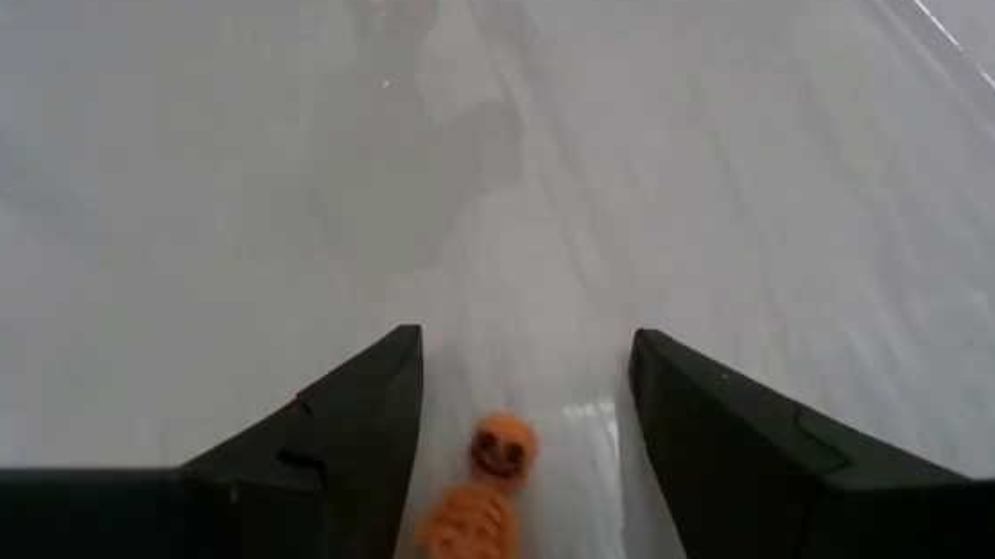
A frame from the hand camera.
Query: How far would the fingers have to move in a straight line to touch the orange skeleton trinket at pixel x=475, y=502?
a) 5.7 centimetres b) 1.4 centimetres c) 2.8 centimetres d) 0.7 centimetres
Result: c)
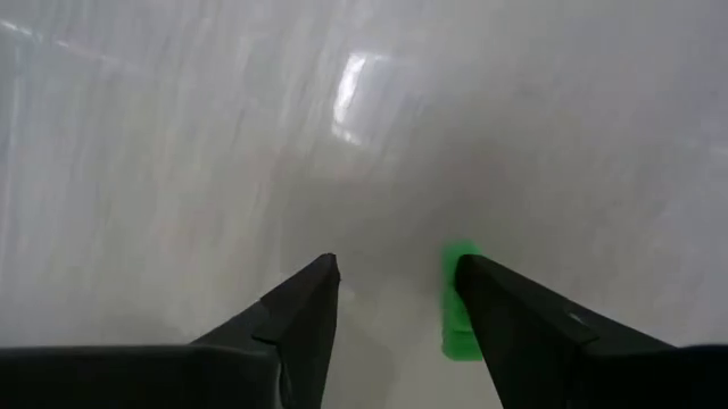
Query: How far would the fingers have to move in a straight line to touch the small green trinket at pixel x=460, y=306?
Result: 1.9 centimetres.
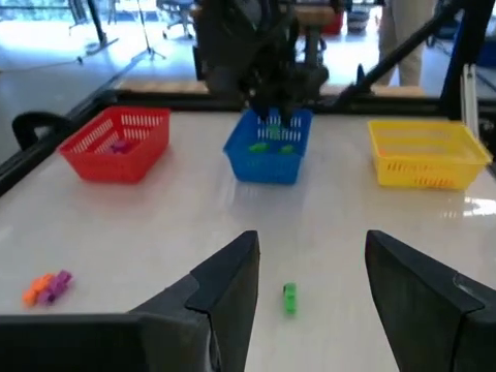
Query: How far would the fingers have to move in a straight line to touch the small green trinket at pixel x=290, y=300?
a) 14.2 centimetres b) 23.8 centimetres c) 40.0 centimetres d) 67.1 centimetres
Result: b)
